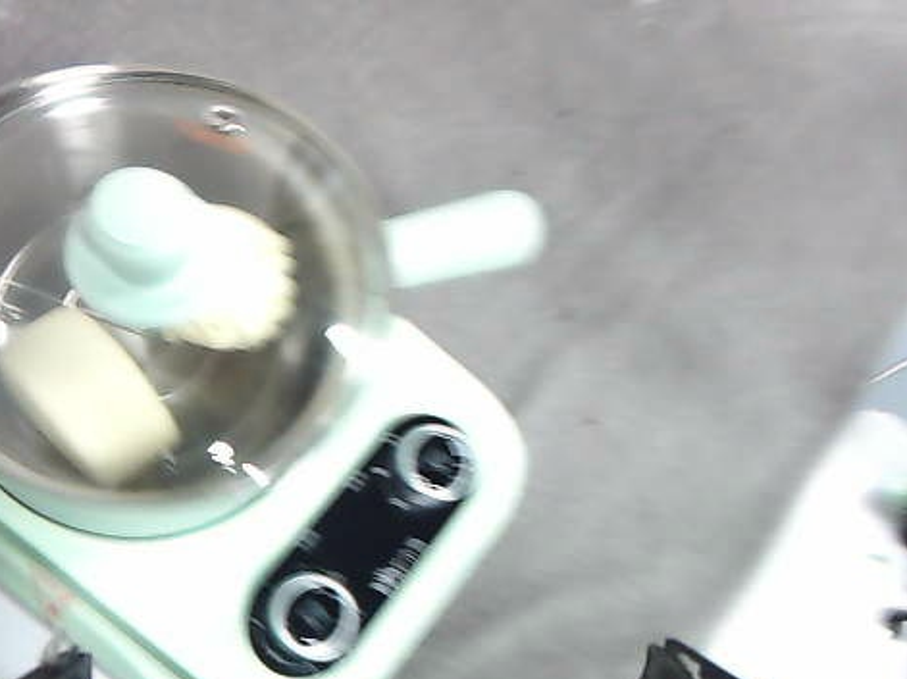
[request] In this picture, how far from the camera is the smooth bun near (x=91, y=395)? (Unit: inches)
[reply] Roughly 11.4 in.
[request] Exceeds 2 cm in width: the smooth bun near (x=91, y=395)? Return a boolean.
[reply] True
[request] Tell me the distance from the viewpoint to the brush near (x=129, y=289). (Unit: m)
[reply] About 0.261 m.
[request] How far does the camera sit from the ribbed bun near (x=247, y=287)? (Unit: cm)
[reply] Depth: 31.8 cm.
